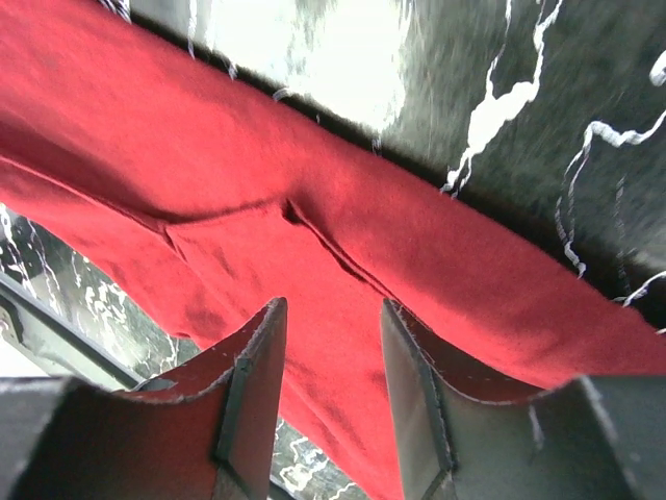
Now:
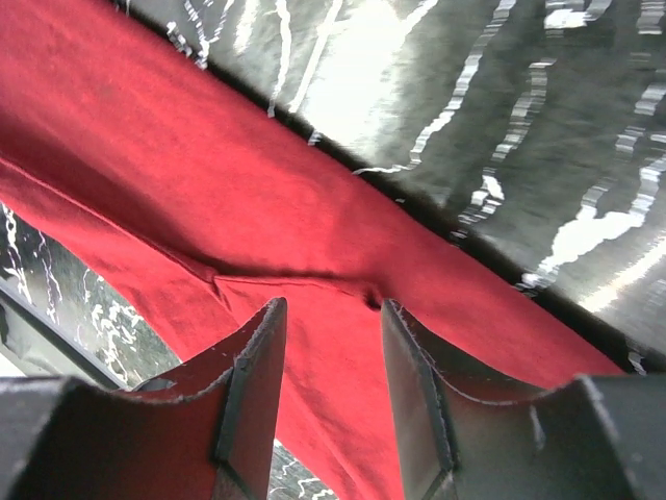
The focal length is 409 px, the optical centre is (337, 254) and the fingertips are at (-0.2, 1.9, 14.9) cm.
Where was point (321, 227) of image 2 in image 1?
[244, 154]
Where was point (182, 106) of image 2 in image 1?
[111, 59]
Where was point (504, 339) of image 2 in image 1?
[424, 237]
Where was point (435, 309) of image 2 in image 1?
[355, 217]
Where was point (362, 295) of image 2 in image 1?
[281, 209]
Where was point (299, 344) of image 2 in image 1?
[251, 285]
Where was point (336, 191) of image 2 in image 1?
[251, 113]
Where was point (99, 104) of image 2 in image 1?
[46, 76]
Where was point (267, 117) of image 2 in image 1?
[188, 55]
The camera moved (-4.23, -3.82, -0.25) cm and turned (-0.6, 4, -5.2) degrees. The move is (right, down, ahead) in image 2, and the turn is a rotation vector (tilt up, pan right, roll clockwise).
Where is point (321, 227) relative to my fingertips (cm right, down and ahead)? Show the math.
Same point in image 1: (244, 154)
Lens distortion: small
With the camera's turn undone = (244, 154) rotated by (0.6, -4, 5.2) degrees = (223, 138)
Disparity in x = 223 − 321 = -98 px
Pixels from centre = 223 − 337 = -114 px
Depth = (focal length × move right − pixels from centre × move ahead) / disparity = (409 × (-4.23) − (-114) × (-0.25)) / (-98) = (-1730.07 − 28.5) / (-98) = -1758.57 / (-98) = 17.9 cm
Right of the camera = (x − centre x) × depth / focal length = (321 − 337) × 17.9 / 409 = -0.7 cm
Down from the camera = (y − centre y) × depth / focal length = (227 − 254) × 17.9 / 409 = -1.2 cm
Offset = (right, down, depth) − fingertips = (-0.7, -1.2, 17.9) − (-0.2, 1.9, 14.9) = (-0.5, -3.1, 3.0) cm
If I closed now, would that point be between the fingertips? no
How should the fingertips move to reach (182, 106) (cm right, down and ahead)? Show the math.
Same point in image 1: (111, 59)
Lens distortion: small
With the camera's turn undone = (111, 59) rotated by (0.6, -4, 5.2) degrees = (91, 24)
Disparity in x = 91 − 182 = -91 px
Pixels from centre = 91 − 337 = -246 px
Depth = (focal length × move right − pixels from centre × move ahead) / disparity = (409 × (-4.23) − (-246) × (-0.25)) / (-91) = (-1730.07 − 61.5) / (-91) = -1791.57 / (-91) = 19.7 cm
Right of the camera = (x − centre x) × depth / focal length = (182 − 337) × 19.7 / 409 = -7.5 cm
Down from the camera = (y − centre y) × depth / focal length = (106 − 254) × 19.7 / 409 = -7.1 cm
Offset = (right, down, depth) − fingertips = (-7.5, -7.1, 19.7) − (-0.2, 1.9, 14.9) = (-7.3, -9.0, 4.8) cm
If I closed now, would that point be between the fingertips? no
